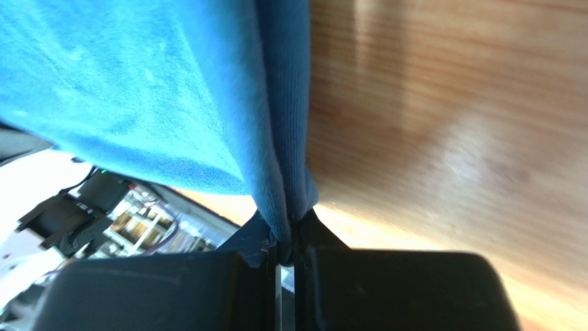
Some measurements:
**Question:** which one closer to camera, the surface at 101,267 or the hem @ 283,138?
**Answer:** The surface at 101,267

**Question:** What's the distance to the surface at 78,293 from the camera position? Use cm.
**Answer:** 3.2 cm

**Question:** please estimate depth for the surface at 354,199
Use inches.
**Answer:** 4.8 in

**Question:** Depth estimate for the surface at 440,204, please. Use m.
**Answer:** 0.091 m

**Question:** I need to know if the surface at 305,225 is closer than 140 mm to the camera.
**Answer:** Yep

